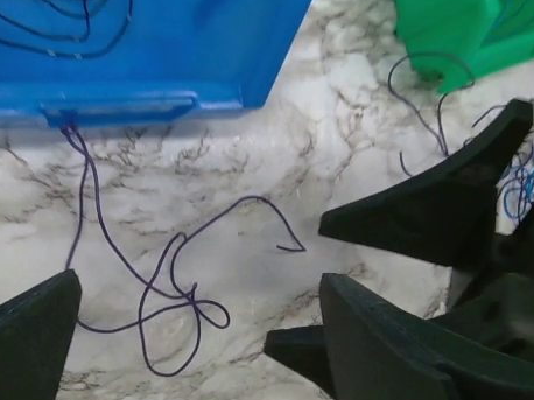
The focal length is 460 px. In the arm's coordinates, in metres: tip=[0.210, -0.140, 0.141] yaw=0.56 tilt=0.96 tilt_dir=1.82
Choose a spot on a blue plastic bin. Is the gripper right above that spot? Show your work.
Blue plastic bin: at (202, 49)
Spot straight below the gripper: (121, 263)
Gap right in the image: about 0.044 m
Gap up in the image: about 0.129 m
Image right, in the arm's axes = (cos(yaw), sin(yaw)) = (cos(0.56), sin(0.56)) = (0.847, 0.531)
Image up, in the arm's axes = (-sin(yaw), cos(yaw)) = (-0.531, 0.847)
Move = gap right * image right + gap up * image up = 0.044 * (0.847, 0.531) + 0.129 * (-0.531, 0.847) = (-0.031, 0.133) m
Goal = tip + move = (0.210, -0.140) + (-0.031, 0.133) = (0.179, -0.007) m
Distance to move = sqrt((-0.031)^2 + 0.133^2) = 0.137 m
Lined up (within 0.02 m)? 0.137 >= 0.02, so no
